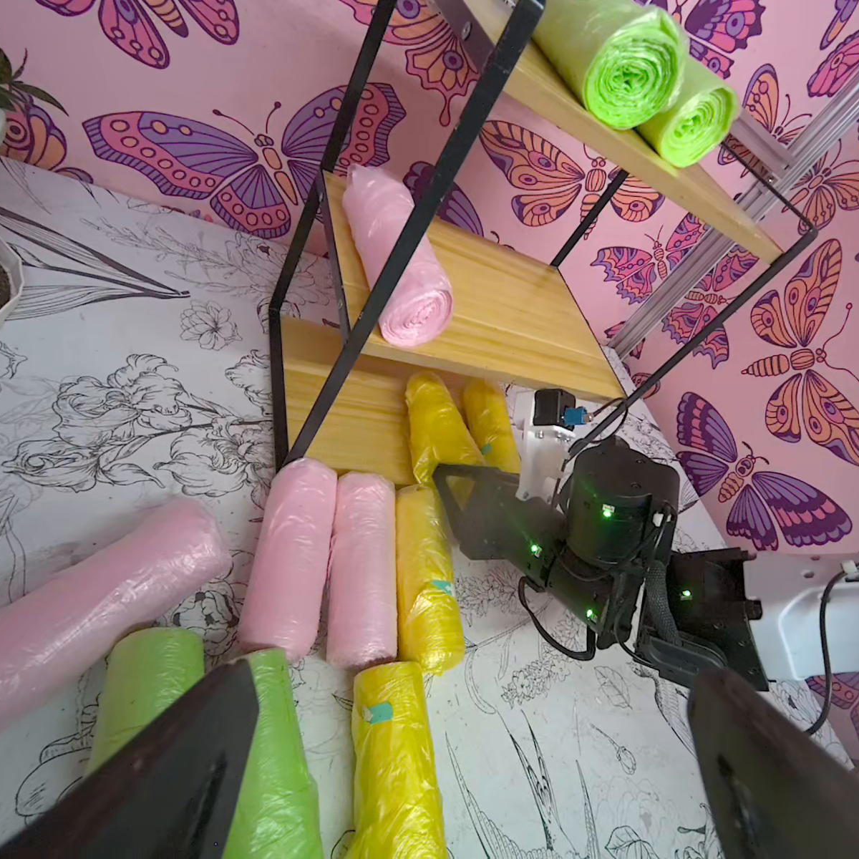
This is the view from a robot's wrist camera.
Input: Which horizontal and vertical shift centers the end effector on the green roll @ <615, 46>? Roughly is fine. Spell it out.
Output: right by sixty-eight millimetres, then up by one hundred thirty-five millimetres
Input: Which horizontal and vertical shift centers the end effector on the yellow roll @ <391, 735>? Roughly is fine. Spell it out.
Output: left by fifty-five millimetres, then down by two hundred twenty-four millimetres
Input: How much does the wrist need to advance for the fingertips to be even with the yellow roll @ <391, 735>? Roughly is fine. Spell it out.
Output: one hundred thirty-one millimetres
